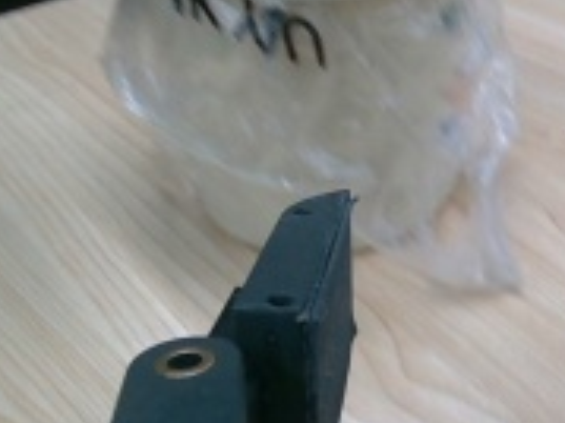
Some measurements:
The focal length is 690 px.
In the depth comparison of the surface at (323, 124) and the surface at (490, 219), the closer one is the surface at (323, 124).
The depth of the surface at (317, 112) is 24cm.
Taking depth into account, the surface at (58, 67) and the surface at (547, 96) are 31cm apart.
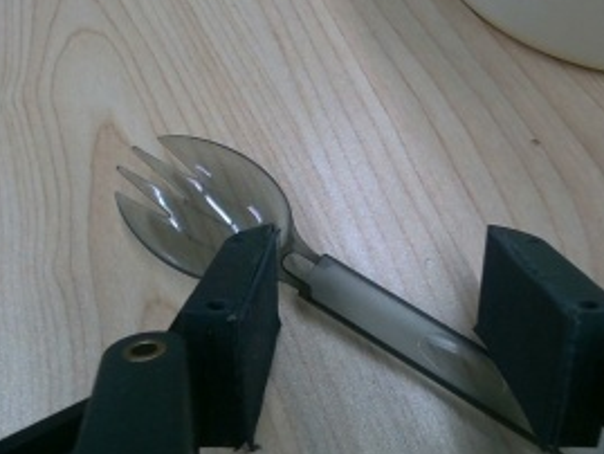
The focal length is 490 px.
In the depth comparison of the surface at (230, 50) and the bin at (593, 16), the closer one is the bin at (593, 16).
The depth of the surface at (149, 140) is 14cm.
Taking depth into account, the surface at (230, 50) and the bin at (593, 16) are 10cm apart.
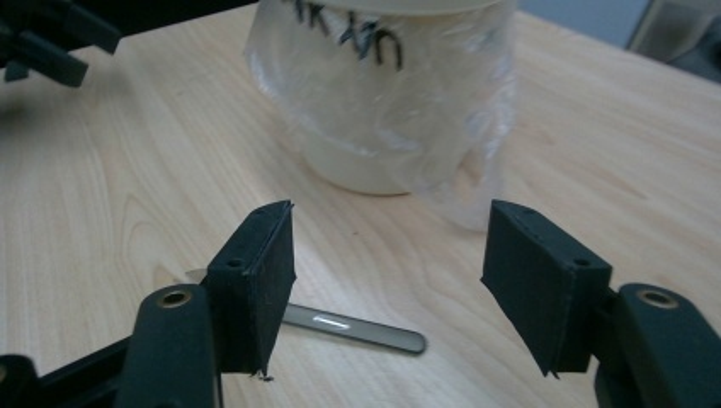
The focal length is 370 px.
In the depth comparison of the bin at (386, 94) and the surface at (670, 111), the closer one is the bin at (386, 94).
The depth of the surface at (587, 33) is 129cm.
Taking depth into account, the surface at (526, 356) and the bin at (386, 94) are 14cm apart.
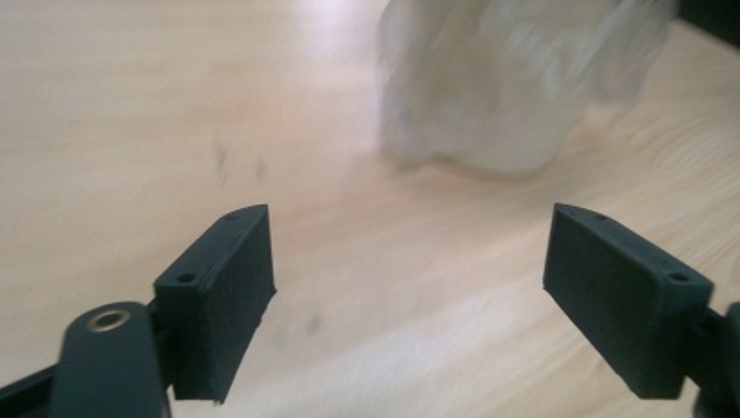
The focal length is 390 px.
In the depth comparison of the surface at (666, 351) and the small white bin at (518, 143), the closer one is the surface at (666, 351).
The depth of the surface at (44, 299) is 16cm.
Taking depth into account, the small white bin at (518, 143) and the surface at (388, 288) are 12cm apart.
